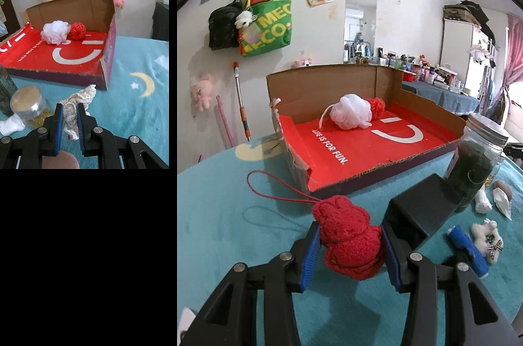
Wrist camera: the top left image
A grasp on the red ball at (77, 30) requires a jaw opening of about 0.050 m.
Comparing how far the table at (156, 108) and the red ball at (77, 30) are from the camera, the nearer is the table.
